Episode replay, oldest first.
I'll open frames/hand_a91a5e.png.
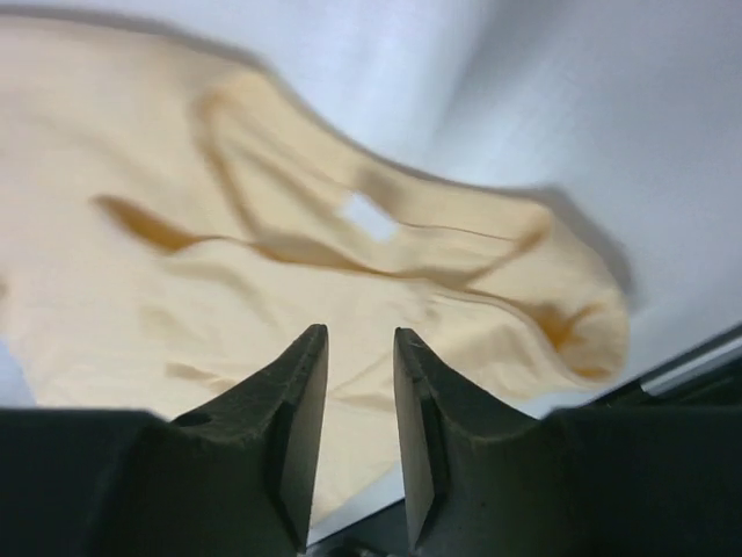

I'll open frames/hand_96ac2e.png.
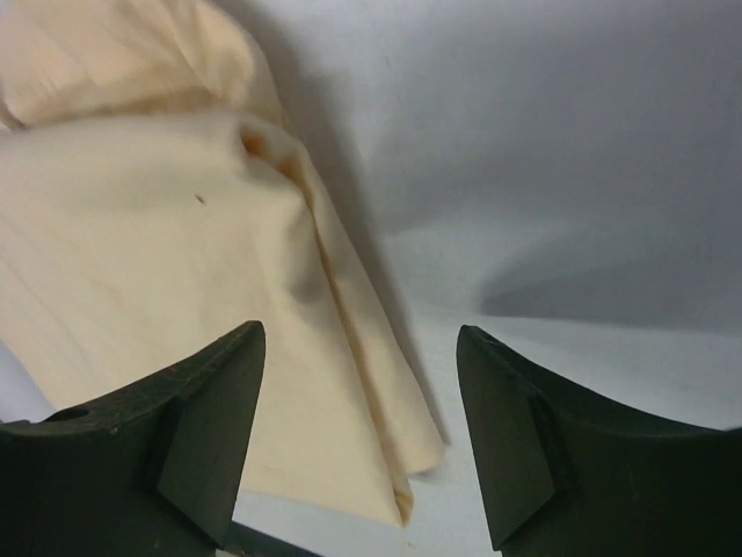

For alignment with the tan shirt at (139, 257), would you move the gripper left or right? It's left for the tan shirt at (139, 257).
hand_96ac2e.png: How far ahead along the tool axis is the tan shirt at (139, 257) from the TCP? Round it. 0.04 m ahead.
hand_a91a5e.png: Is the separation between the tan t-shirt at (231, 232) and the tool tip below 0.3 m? Yep
